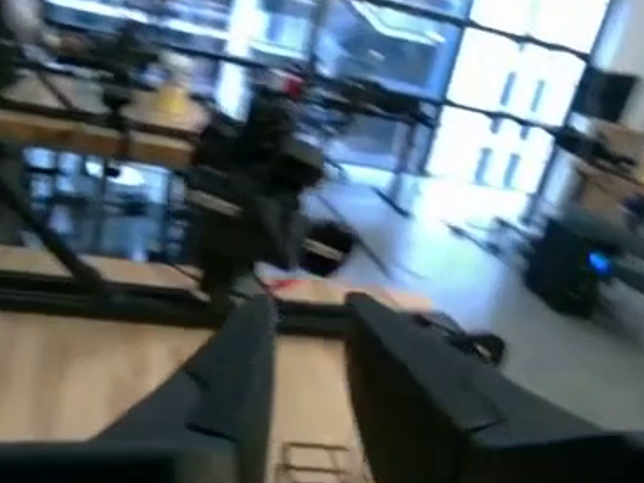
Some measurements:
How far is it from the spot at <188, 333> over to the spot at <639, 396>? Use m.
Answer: ~2.60 m
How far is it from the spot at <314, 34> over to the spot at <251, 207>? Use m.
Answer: ~4.24 m
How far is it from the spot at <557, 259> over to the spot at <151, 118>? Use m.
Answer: ~2.64 m
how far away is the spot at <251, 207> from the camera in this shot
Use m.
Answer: ~0.53 m
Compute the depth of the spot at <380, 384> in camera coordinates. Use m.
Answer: ~0.09 m
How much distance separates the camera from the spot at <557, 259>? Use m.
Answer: ~3.46 m
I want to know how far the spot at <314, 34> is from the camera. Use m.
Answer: ~4.46 m
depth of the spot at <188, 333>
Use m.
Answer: ~0.71 m
